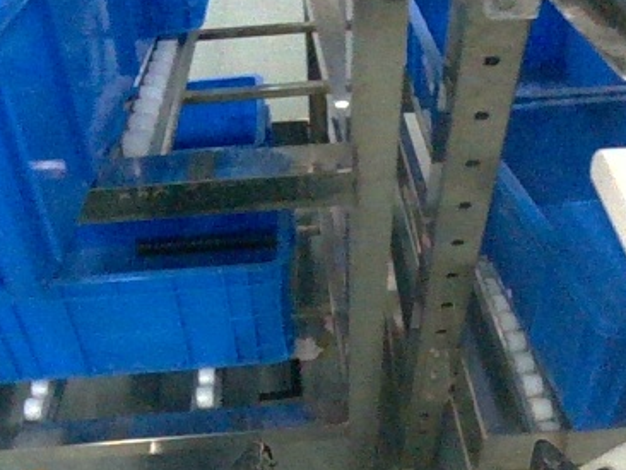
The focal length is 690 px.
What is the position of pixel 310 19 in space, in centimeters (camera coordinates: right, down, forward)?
(-0.2, -29.9, 99.7)

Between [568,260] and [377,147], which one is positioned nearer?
[377,147]

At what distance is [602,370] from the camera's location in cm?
65.1

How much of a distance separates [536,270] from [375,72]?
36.5 cm

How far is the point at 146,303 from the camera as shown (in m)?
0.858

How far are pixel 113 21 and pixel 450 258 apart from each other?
0.391m

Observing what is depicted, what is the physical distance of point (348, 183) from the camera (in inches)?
22.81

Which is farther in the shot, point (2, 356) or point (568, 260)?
point (2, 356)

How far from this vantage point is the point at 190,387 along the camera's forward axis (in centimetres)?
118.5

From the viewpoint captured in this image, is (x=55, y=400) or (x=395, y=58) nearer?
(x=395, y=58)

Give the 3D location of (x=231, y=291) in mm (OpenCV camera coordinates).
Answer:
(-100, 72, 855)

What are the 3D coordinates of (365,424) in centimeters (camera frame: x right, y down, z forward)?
(6.8, 24.3, 85.2)

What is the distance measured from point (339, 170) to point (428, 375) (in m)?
0.382

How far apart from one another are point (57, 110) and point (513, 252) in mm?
568

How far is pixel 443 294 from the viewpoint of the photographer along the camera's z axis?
74.2cm

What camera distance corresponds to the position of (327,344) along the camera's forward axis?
4.049 ft

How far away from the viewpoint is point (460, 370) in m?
0.830

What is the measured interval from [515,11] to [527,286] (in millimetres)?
386

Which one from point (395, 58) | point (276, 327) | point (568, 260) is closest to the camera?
point (395, 58)

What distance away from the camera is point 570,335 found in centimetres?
69.5

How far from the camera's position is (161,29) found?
82.3cm

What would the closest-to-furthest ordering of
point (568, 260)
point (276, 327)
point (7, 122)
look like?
point (7, 122) < point (568, 260) < point (276, 327)

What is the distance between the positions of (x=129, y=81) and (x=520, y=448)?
22.30 inches
